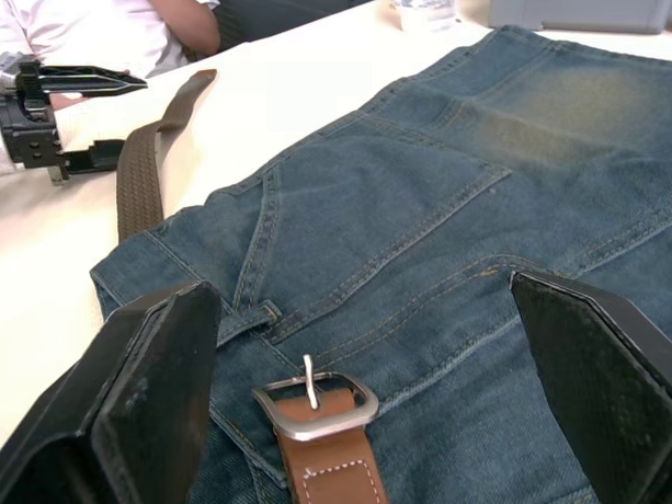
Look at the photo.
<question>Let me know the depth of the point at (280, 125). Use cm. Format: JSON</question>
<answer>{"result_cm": 42.8}</answer>
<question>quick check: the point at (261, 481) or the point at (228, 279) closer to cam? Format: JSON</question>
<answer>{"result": "point at (261, 481)"}</answer>
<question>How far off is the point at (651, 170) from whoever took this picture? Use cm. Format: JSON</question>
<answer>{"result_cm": 27.0}</answer>
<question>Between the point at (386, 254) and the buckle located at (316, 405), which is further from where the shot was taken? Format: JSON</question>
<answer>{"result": "point at (386, 254)"}</answer>
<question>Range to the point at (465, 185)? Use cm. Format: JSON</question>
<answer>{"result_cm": 30.2}</answer>
